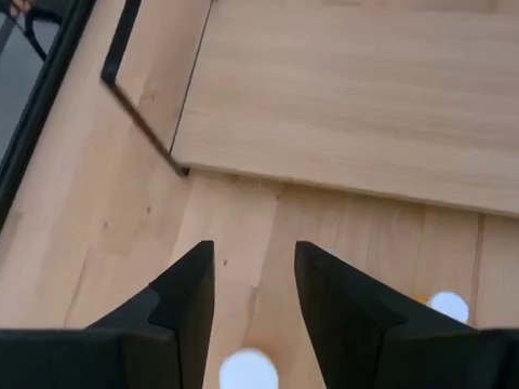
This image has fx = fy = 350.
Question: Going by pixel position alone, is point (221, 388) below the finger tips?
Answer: yes

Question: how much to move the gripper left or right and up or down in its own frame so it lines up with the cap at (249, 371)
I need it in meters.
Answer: right by 0.011, down by 0.160

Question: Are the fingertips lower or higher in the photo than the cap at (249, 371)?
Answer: higher

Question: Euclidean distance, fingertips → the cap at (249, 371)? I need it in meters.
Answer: 0.193

